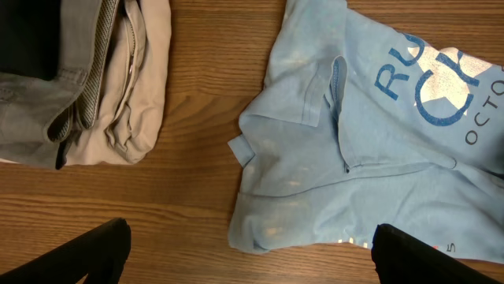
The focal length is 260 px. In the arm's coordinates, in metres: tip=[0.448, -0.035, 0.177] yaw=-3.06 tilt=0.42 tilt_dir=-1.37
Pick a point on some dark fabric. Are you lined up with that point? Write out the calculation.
Dark fabric: pixel (28, 16)
Where the gripper would land: (260, 167)
Gap right in the picture ≈ -0.151 m
Gap up in the picture ≈ 0.113 m
Picture right, in the arm's axes = (cos(yaw), sin(yaw)) = (cos(-3.06), sin(-3.06)) = (-0.997, -0.082)
Picture up, in the arm's axes = (-sin(yaw), cos(yaw)) = (0.082, -0.997)
Move = gap right · picture right + gap up · picture up = -0.151 · (-0.997, -0.082) + 0.113 · (0.082, -0.997) = (0.160, -0.100) m
New position = tip + move = (0.448, -0.035) + (0.160, -0.100) = (0.608, -0.135) m
Distance to move = √(0.160² + (-0.100)²) = 0.189 m
Lined up (within 0.02 m)? 0.189 ≥ 0.02, so no
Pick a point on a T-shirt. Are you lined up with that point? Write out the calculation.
T-shirt: pixel (366, 150)
Where the gripper would land: (260, 167)
Gap right in the picture ≈ 0.105 m
Gap up in the picture ≈ 0.022 m
Picture right, in the arm's axes = (cos(yaw), sin(yaw)) = (cos(-3.06), sin(-3.06)) = (-0.997, -0.082)
Picture up, in the arm's axes = (-sin(yaw), cos(yaw)) = (0.082, -0.997)
Move = gap right · picture right + gap up · picture up = 0.105 · (-0.997, -0.082) + 0.022 · (0.082, -0.997) = (-0.103, -0.031) m
New position = tip + move = (0.448, -0.035) + (-0.103, -0.031) = (0.345, -0.066) m
Distance to move = √((-0.103)² + (-0.031)²) = 0.108 m
Lined up (within 0.02 m)? 0.108 ≥ 0.02, so no
